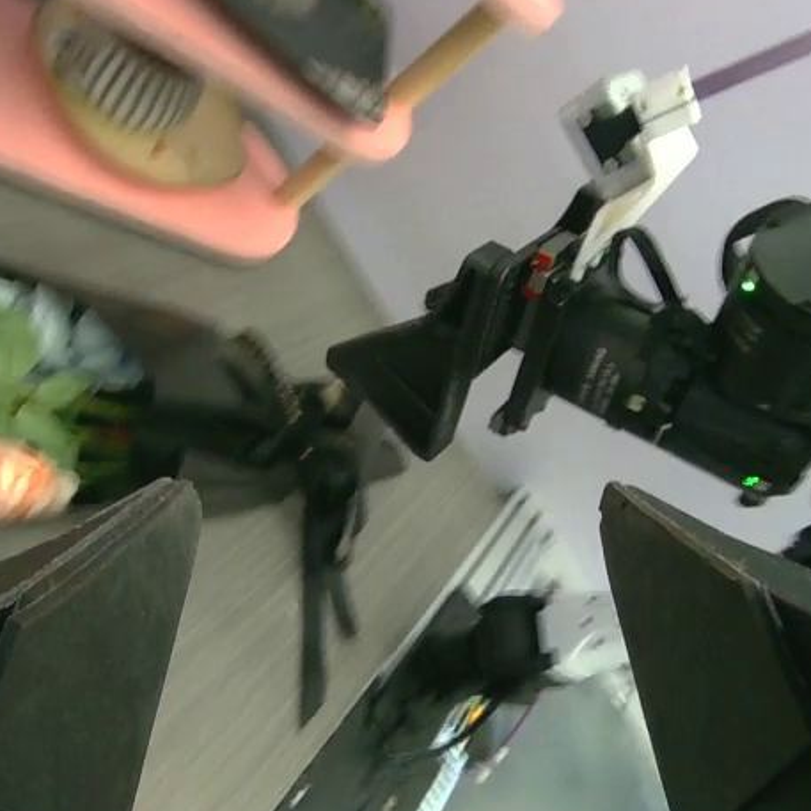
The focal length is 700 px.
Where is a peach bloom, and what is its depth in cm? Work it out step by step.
Position in the image: (7, 483)
Edges: (9, 520), (23, 445)
Span in the image = sqrt((23 - 9)^2 + (520 - 445)^2) = 76 px
Physical span: about 4.5 cm
Distance from the camera = focal length * physical span / span in the image = 700 * 4.5 / 76 = 41.4 cm
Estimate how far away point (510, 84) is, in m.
0.746
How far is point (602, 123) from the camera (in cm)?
25.7
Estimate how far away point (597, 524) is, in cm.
90.0
